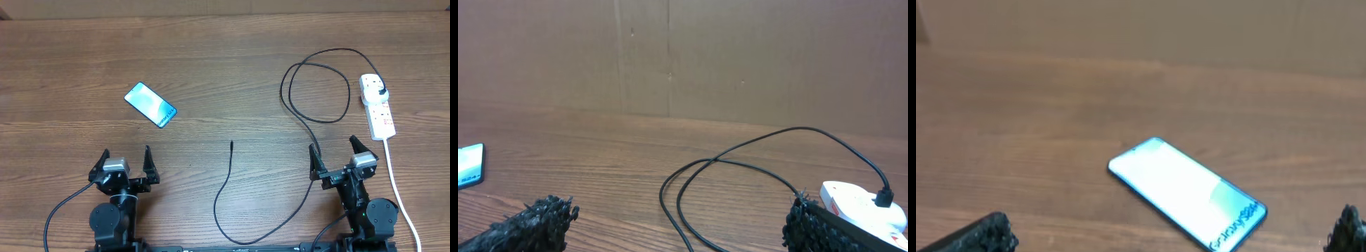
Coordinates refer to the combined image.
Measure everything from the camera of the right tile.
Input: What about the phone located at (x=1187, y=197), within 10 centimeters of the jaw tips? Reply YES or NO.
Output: NO
